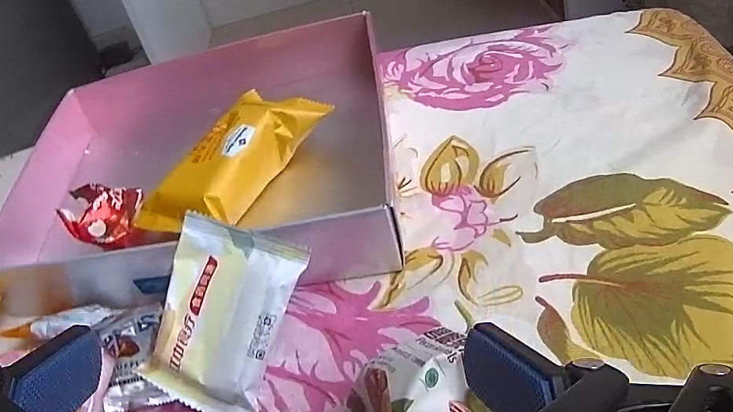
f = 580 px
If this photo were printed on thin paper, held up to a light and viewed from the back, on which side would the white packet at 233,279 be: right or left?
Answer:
right
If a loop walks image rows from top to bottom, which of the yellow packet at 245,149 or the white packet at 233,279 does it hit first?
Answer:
the yellow packet
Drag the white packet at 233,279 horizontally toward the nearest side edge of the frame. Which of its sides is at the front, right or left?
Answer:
left
